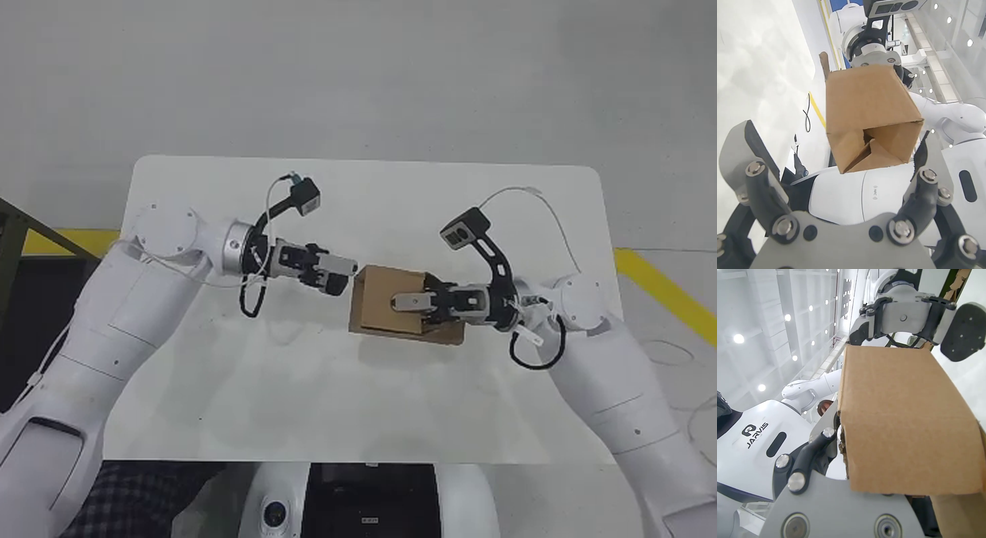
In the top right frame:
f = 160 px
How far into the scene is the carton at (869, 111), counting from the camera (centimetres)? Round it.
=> 13 cm.
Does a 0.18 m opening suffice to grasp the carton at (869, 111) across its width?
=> Yes.
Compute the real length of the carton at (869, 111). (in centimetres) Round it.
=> 12 cm.
